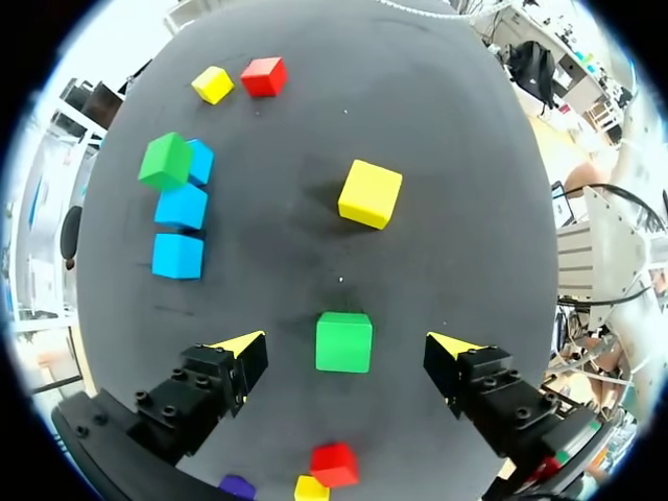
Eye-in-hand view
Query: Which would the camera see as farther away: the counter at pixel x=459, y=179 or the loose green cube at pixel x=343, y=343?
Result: The counter is deeper.
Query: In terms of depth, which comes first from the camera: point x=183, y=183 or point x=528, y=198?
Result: point x=183, y=183
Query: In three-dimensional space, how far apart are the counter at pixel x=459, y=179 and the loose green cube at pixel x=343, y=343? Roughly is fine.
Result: I'd say 149 mm.
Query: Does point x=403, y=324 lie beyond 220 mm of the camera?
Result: no
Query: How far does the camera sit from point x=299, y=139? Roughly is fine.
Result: Point x=299, y=139 sits about 155 mm away.
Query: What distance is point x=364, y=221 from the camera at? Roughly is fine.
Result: It's roughly 140 mm from the lens.
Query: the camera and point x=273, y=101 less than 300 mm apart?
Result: yes
